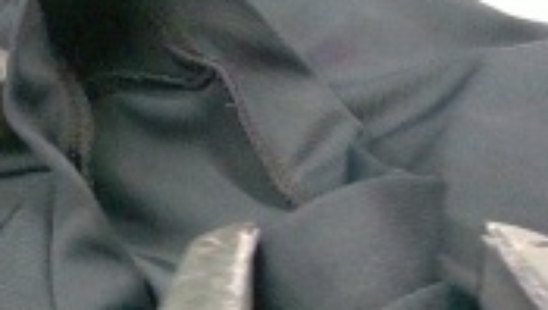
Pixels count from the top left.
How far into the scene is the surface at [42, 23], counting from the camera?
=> About 16.0 centimetres.
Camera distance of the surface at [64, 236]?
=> About 15.5 centimetres.
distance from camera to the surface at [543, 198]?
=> About 15.0 centimetres.
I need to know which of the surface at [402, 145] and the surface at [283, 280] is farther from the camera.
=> The surface at [402, 145].
